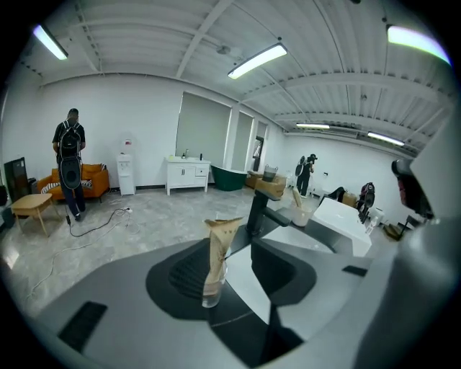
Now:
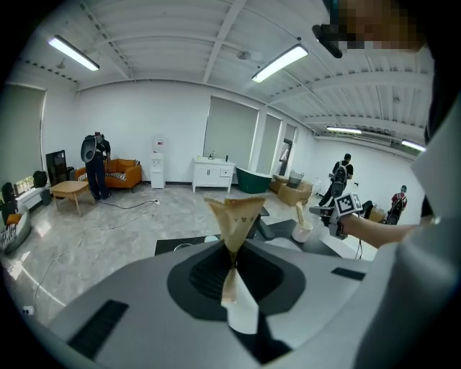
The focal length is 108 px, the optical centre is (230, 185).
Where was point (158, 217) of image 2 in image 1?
[133, 227]
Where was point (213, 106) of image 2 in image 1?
[185, 103]
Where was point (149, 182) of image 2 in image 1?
[118, 189]
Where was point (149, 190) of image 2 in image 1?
[119, 198]
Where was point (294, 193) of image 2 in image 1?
[271, 186]
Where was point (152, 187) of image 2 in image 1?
[121, 194]
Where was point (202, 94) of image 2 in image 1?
[174, 90]
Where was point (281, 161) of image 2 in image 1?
[254, 158]
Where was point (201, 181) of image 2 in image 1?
[175, 183]
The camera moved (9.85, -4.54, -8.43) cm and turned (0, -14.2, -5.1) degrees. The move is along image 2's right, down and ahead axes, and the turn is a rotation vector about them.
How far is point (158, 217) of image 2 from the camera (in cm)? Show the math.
Match in image 1: (133, 227)
Lens distortion: too large to triangulate
Depth ≈ 150.8 cm
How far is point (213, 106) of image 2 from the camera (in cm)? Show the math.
Match in image 1: (185, 103)
Lens distortion: too large to triangulate
Depth ≈ 252.6 cm
